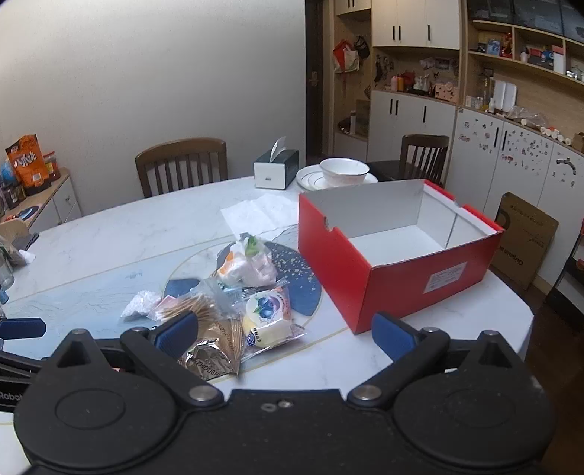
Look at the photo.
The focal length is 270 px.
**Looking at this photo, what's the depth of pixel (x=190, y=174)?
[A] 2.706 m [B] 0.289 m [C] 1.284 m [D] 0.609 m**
[C] 1.284 m

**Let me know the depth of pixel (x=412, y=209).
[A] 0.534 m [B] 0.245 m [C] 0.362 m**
[A] 0.534 m

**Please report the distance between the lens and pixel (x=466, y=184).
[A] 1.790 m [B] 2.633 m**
[A] 1.790 m

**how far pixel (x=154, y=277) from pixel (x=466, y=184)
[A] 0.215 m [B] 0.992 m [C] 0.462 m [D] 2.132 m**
[D] 2.132 m

